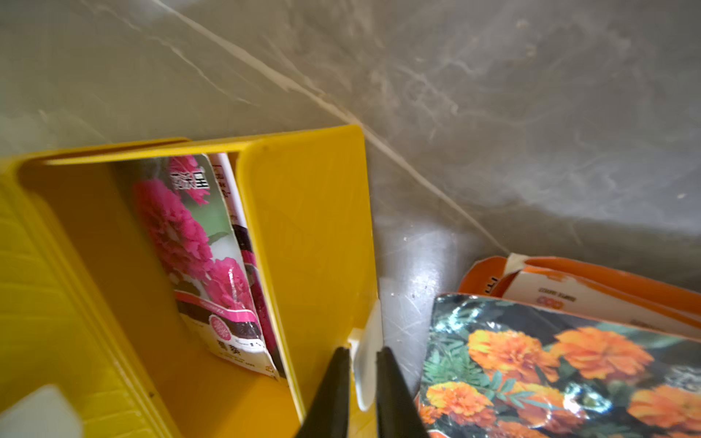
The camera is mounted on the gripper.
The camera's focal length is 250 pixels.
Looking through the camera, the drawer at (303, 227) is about 77mm away.
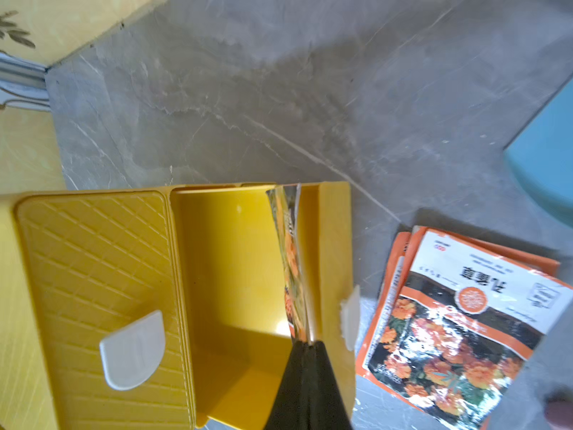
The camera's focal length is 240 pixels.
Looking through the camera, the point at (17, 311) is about 144mm away.
